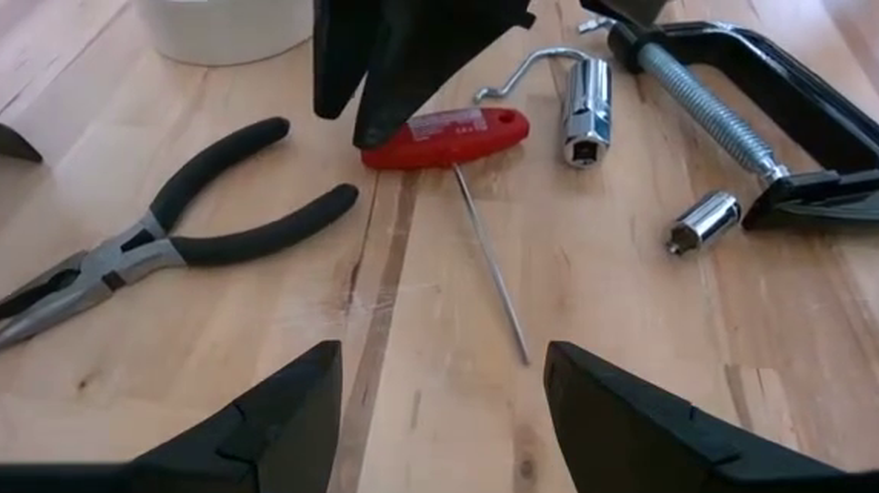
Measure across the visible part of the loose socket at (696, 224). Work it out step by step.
True size ≈ 3.1 cm
Opposite edges: (667, 244), (737, 198)
Size in pixels = √((737 - 667)² + (244 - 198)²) = 84 px
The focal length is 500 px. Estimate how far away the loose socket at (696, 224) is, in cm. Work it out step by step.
Distance from the camera = focal length · true size / size in pixels = 500 · 3.1 / 84 = 18.5 cm
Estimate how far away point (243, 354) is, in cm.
17.6
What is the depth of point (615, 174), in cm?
22.3
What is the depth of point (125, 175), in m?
0.232
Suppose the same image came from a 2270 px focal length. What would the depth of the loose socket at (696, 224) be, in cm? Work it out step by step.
Distance from the camera = focal length · true size / size in pixels = 2270 · 3.1 / 84 = 83.8 cm
